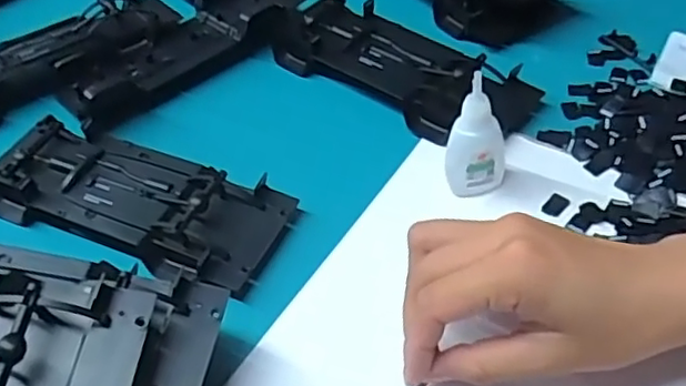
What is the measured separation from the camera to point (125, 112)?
1.541 ft

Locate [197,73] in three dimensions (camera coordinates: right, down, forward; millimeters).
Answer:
(-110, -90, 507)

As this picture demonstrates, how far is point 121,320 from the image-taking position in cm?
28.4

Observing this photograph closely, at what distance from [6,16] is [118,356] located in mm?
444

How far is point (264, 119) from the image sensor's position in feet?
1.63

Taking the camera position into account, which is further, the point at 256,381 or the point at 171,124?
the point at 171,124

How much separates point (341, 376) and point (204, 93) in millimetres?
261

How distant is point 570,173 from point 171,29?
317 mm

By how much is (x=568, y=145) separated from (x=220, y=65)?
26.0 cm

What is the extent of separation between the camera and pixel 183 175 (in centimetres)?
41.3

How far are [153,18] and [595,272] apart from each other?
401 millimetres

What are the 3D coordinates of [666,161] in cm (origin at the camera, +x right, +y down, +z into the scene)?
(19.6, -1.9, 41.1)

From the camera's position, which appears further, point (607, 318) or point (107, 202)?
point (107, 202)

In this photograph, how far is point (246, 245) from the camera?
38.0 centimetres

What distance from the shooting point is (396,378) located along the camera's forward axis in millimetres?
326

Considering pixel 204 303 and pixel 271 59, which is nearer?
pixel 204 303

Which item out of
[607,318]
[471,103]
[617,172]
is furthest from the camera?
[617,172]

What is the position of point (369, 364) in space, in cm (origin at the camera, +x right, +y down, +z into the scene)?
(1.3, 8.4, 33.3)

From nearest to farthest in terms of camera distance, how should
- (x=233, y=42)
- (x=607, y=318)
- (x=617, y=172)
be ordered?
(x=607, y=318) → (x=617, y=172) → (x=233, y=42)

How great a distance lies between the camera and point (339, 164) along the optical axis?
1.525 ft

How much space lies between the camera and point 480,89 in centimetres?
36.5

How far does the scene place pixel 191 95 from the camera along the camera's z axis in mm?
504

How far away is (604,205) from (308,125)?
0.686ft
